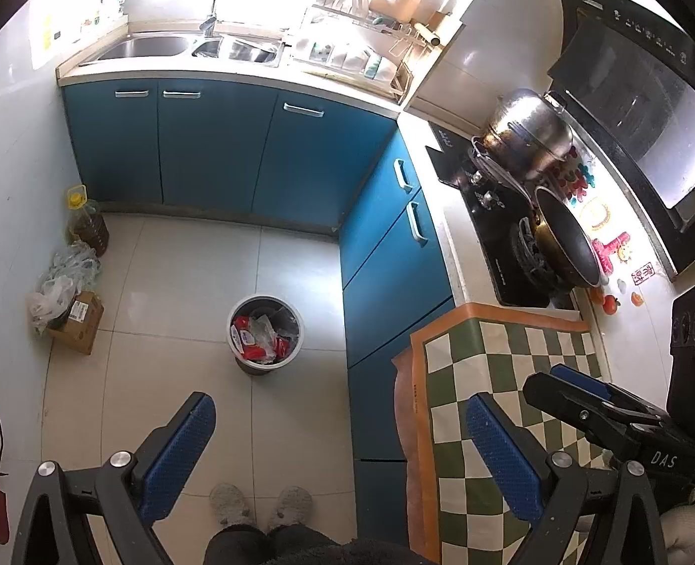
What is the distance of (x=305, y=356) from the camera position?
120.4 centimetres

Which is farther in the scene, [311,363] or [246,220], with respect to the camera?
[246,220]

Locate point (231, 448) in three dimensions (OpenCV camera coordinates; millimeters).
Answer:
(-415, 587, 916)

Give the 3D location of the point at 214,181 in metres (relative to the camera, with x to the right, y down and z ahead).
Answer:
(-0.535, -0.418, 1.116)

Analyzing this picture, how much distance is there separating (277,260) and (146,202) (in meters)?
0.69

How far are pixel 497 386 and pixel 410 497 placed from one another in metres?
0.34

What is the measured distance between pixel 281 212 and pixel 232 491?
115.2 centimetres

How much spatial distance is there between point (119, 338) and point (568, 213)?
1637 mm

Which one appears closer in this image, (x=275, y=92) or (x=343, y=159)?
(x=275, y=92)

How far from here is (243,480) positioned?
871mm

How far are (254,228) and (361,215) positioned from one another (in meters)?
0.56

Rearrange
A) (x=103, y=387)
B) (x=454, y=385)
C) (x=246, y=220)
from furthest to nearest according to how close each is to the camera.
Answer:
(x=246, y=220) > (x=103, y=387) > (x=454, y=385)

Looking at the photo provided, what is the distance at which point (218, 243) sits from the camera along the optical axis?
4.295ft

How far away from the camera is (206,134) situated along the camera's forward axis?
91.5cm

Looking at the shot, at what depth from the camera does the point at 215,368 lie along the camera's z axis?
1039 mm

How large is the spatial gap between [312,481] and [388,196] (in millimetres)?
1057

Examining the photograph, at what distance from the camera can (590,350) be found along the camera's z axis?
2.282 feet

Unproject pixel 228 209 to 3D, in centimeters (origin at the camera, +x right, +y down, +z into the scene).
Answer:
(-52.9, -33.4, 126.9)

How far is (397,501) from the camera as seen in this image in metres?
0.66

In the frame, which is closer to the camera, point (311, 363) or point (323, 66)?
point (323, 66)

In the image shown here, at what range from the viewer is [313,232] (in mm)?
1526

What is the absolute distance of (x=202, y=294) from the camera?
45.82 inches

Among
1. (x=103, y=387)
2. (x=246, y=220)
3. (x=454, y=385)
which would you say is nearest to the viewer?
(x=454, y=385)
